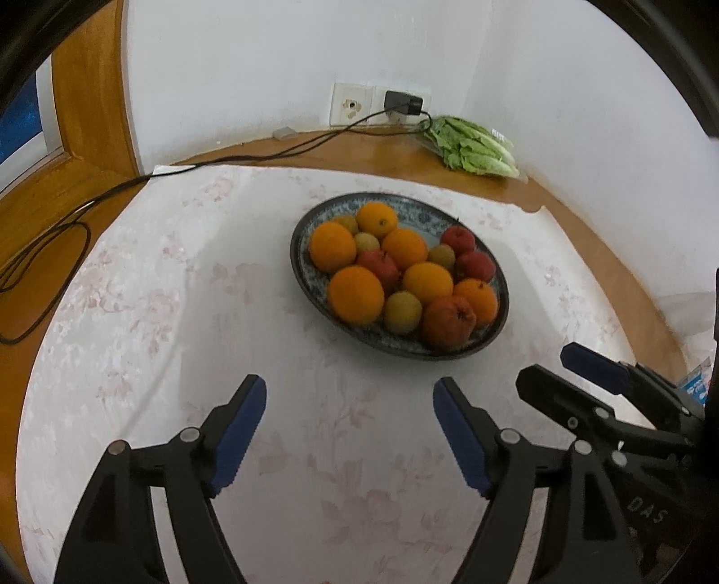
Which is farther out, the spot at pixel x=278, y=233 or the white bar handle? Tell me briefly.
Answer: There isn't a white bar handle in this view.
Give me the range from the camera to the blue patterned plate. Tell me briefly.
Answer: 8.2 in or so.
camera to the plugged charger distance pls
Tell me briefly.
Answer: Close to 15.8 in.
Not the pixel distance, the real one: how far is the spot at pixel x=569, y=249 from the white floral cloth seen at x=148, y=315? Tell me briefly.
Answer: approx 19.3 in
Has the spot at pixel x=320, y=119 got more than 38 in of space between it and the camera? (Y/N)
Answer: N
